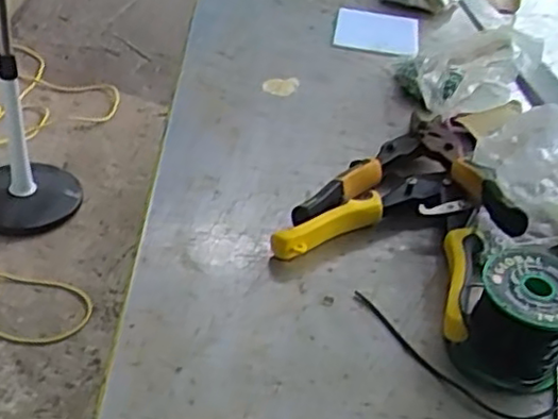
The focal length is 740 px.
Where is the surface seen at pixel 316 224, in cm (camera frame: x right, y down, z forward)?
(2.9, 1.2, 57.9)

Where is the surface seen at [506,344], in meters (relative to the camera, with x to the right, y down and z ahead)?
(0.153, 0.091, 0.500)

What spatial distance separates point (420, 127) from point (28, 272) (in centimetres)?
114.4

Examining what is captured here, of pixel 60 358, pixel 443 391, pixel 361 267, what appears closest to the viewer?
pixel 443 391

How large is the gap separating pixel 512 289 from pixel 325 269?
0.480 ft

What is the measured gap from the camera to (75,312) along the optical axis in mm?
1527

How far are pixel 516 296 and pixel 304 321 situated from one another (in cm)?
14.4

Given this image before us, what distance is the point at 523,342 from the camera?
0.496m

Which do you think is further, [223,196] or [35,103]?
[35,103]

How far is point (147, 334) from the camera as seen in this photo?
504 millimetres

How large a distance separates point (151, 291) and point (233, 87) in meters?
0.316

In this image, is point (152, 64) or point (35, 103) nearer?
point (35, 103)

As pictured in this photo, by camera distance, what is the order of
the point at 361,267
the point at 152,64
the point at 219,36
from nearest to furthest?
the point at 361,267 → the point at 219,36 → the point at 152,64

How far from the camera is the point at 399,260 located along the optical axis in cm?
59.2

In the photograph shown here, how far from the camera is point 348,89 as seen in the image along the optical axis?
81.2 centimetres

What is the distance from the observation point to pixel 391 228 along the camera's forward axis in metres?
0.614

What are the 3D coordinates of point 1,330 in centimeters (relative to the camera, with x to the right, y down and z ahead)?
(-55.9, 24.3, 147.6)

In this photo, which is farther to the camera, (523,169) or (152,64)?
(152,64)

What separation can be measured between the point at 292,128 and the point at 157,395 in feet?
1.117

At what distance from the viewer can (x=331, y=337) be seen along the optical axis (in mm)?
513

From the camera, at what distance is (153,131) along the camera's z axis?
211.1 cm

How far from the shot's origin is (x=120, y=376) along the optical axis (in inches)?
18.68
